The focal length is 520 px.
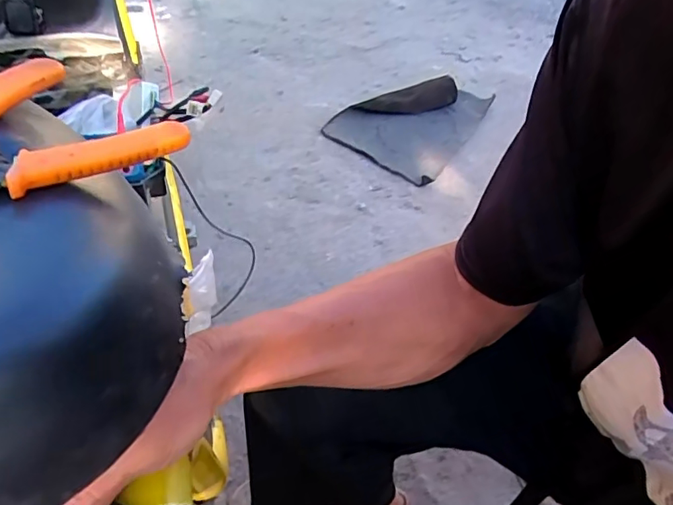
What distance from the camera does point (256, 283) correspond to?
1.09 m

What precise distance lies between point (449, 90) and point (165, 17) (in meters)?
1.03

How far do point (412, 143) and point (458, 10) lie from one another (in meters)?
0.94

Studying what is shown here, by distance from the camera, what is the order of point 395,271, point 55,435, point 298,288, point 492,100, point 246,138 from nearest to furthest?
point 55,435 < point 395,271 < point 298,288 < point 246,138 < point 492,100

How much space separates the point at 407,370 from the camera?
399 millimetres

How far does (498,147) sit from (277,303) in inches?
31.20

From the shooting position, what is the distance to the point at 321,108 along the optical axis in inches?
60.77

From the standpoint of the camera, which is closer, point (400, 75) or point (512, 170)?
point (512, 170)

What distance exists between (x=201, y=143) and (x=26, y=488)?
4.139ft

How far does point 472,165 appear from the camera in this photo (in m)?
1.40

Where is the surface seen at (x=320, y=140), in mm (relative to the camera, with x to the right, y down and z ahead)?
(-44, -307, 1431)

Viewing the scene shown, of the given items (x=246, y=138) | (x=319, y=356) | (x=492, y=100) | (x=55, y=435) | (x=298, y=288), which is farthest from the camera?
(x=492, y=100)

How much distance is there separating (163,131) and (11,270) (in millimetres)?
104

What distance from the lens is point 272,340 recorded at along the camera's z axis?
13.36 inches

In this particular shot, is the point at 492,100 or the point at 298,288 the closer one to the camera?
the point at 298,288

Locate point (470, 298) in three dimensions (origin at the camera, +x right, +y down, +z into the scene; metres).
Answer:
(0.106, 0.037, 0.415)

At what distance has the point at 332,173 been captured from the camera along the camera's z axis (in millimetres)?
1342

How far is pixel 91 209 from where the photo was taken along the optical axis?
0.24 meters

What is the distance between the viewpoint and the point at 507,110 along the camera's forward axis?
157.9 centimetres

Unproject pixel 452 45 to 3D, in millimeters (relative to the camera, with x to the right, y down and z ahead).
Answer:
(412, -733, 1853)

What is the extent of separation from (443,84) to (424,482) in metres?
1.18

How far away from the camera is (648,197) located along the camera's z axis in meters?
0.27
